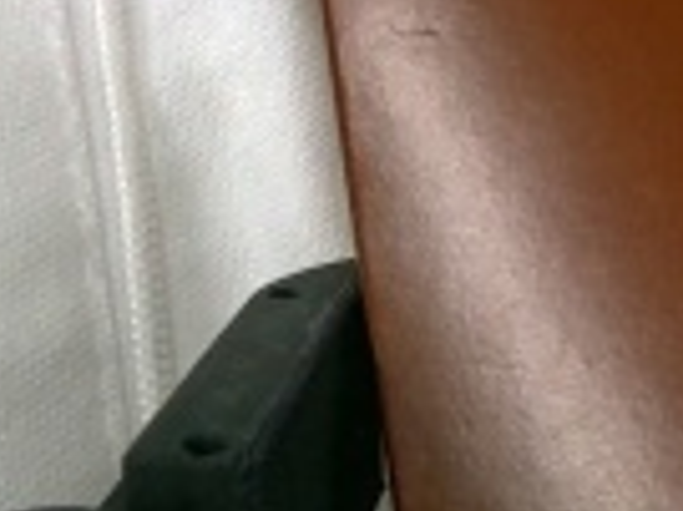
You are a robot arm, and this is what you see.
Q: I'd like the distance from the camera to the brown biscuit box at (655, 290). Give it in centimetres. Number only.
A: 8
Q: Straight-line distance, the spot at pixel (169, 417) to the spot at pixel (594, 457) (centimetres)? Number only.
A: 3
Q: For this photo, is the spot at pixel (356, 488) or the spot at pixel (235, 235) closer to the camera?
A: spot at pixel (356, 488)
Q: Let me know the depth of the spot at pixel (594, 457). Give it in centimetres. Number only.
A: 8
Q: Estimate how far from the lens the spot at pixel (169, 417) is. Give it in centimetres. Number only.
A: 7
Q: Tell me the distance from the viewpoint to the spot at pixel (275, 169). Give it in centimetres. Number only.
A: 12
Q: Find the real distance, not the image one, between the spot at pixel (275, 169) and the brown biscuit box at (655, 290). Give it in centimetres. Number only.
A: 6
